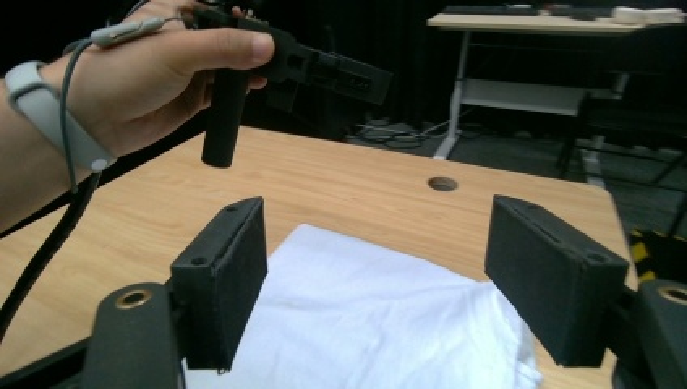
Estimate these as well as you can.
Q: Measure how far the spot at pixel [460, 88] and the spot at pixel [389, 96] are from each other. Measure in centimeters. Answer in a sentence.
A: Measured in 3D, the distance from the spot at pixel [460, 88] to the spot at pixel [389, 96] is 53.4cm.
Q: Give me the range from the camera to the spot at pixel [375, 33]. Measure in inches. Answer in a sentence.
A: The range from the camera to the spot at pixel [375, 33] is 87.2in.
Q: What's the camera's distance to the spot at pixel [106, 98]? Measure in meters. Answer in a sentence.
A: Relative to the camera, the spot at pixel [106, 98] sits at a depth of 0.198m.
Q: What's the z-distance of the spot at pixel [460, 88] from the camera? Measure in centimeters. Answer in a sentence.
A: The spot at pixel [460, 88] lies at roughly 202.7cm from the camera.
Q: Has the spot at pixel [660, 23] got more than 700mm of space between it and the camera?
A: Yep
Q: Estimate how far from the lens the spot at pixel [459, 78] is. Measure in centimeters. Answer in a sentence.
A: Looking through the camera, the spot at pixel [459, 78] is about 198.9cm away.
